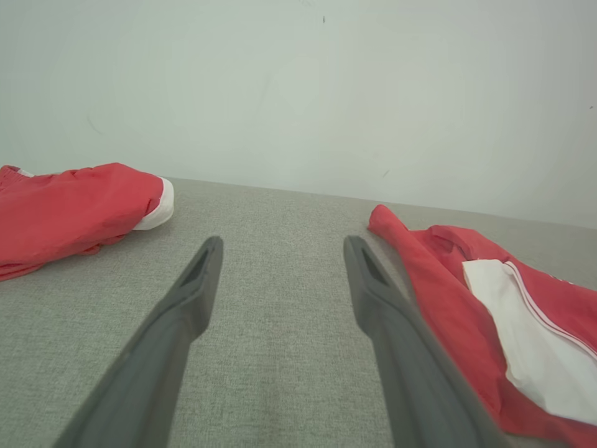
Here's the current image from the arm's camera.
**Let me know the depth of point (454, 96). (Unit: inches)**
23.1 in.

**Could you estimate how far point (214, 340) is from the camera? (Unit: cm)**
20.3 cm.

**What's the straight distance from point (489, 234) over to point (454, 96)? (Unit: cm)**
30.2 cm.

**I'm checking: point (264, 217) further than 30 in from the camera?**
No.

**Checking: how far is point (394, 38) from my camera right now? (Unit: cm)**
53.6 cm.

